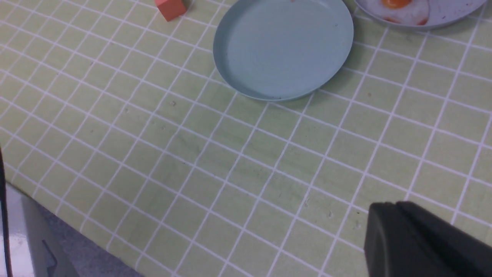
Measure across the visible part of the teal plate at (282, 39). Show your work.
Real span: about 18.5 cm
Opposite edges: (213, 50), (349, 50)
Span in pixels = 349 - 213 = 136 px
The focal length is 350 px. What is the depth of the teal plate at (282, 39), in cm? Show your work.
Distance from the camera = focal length * real span / span in pixels = 350 * 18.5 / 136 = 47.6 cm
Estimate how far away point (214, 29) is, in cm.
52.7
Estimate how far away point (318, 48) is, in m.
0.468
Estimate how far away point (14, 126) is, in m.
0.554
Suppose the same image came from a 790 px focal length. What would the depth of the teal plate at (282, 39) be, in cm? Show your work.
Distance from the camera = focal length * real span / span in pixels = 790 * 18.5 / 136 = 107.5 cm
